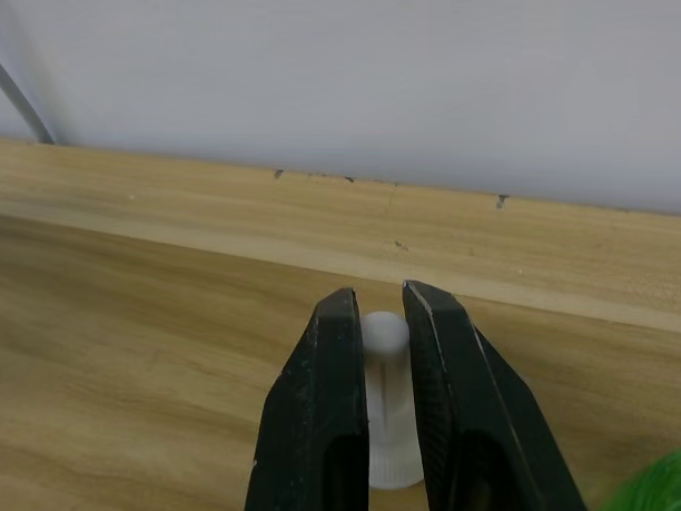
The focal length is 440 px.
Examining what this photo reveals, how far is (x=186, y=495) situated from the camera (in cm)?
11.7

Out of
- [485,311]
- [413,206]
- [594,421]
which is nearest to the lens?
[594,421]

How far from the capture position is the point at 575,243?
0.17 meters

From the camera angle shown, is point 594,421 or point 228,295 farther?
point 228,295

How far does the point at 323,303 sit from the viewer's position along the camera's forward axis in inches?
3.45

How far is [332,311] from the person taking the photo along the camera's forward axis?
83mm

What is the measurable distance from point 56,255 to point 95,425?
0.281ft

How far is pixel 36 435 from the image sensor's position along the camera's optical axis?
0.429 ft

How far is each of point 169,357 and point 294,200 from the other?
0.280 feet

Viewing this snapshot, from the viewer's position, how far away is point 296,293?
16.0 cm

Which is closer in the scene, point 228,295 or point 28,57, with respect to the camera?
point 228,295

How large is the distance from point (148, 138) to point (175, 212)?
6.4cm

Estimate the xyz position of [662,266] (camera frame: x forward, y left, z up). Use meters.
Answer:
(0.155, -0.117, -0.004)

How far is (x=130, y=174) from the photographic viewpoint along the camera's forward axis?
0.22 meters

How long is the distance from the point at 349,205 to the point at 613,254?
105 millimetres

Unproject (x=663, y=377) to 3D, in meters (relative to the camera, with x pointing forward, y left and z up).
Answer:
(0.128, -0.097, -0.037)

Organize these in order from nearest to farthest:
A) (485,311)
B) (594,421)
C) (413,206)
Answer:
(594,421), (485,311), (413,206)

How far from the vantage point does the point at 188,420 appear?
0.430 ft

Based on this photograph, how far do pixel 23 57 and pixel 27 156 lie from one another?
0.167 feet

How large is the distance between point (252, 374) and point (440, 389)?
0.287 ft

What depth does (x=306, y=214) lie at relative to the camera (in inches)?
7.44

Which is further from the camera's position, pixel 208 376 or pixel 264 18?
pixel 264 18

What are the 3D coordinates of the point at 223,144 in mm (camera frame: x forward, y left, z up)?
(228, 61, 58)
